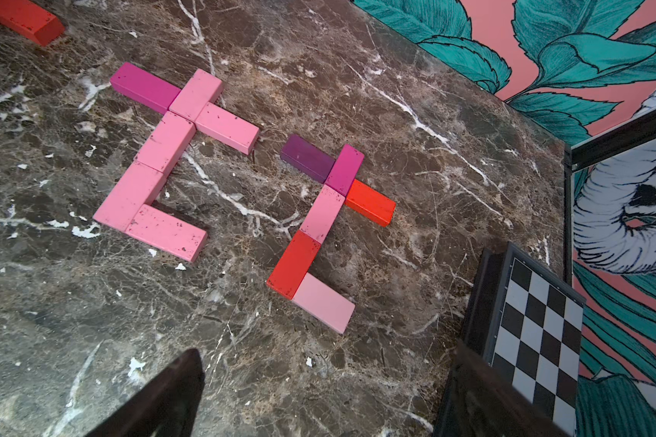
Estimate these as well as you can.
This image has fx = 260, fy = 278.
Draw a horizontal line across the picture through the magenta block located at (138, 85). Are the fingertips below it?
Yes
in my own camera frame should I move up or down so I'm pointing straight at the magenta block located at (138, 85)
Up
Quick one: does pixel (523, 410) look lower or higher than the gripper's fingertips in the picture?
Lower
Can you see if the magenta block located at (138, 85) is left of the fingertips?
Yes
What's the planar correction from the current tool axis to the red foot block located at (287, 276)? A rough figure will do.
2 inches left, 3 inches down
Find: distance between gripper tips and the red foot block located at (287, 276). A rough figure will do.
7 inches
